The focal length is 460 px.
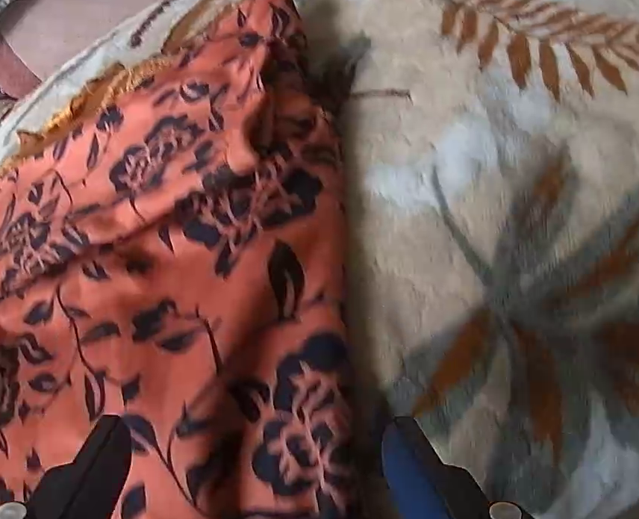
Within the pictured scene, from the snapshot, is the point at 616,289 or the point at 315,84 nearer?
the point at 616,289

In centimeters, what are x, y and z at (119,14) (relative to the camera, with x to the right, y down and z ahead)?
(-29.8, -39.8, 60.3)

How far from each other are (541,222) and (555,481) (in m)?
0.096

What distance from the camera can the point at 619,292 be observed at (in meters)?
0.141

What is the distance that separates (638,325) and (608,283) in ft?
0.063

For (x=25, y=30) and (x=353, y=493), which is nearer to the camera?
(x=353, y=493)

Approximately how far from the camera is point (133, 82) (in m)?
0.353

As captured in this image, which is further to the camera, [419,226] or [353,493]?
[419,226]

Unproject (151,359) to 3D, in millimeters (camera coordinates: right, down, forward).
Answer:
(-72, 43, 185)

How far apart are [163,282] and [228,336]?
0.063 meters

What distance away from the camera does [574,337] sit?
0.470 feet

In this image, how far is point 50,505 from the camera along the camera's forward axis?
0.214 feet

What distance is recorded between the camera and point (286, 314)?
175 mm

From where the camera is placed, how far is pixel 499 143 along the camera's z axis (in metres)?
0.188

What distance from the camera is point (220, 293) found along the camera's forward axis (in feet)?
0.613

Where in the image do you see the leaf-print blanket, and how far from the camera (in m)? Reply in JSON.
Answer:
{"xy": [580, 161], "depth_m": 0.169}

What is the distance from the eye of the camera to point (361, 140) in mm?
226

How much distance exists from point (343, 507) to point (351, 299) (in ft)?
0.258
